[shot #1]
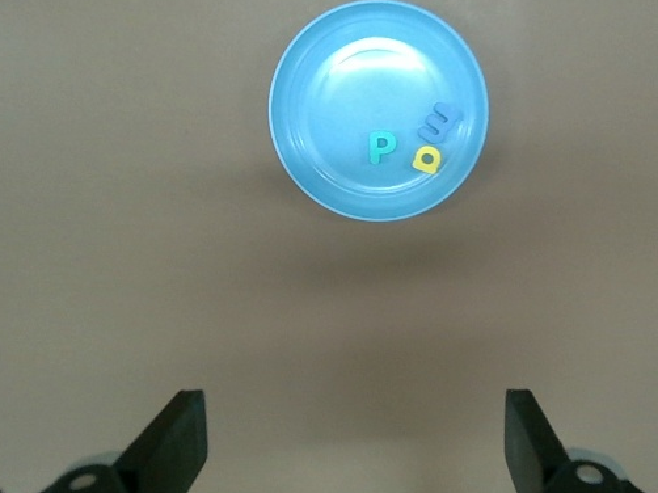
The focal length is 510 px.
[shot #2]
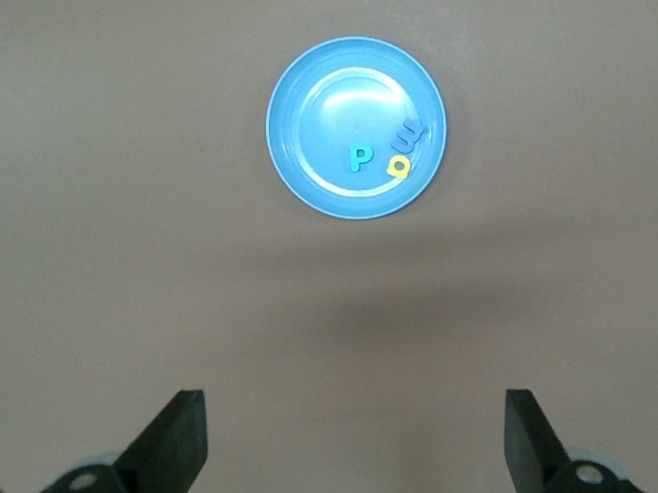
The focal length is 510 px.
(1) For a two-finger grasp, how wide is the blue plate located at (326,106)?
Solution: Around 20.0 centimetres
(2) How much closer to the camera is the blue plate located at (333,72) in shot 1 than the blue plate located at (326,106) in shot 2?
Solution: 10.3 centimetres
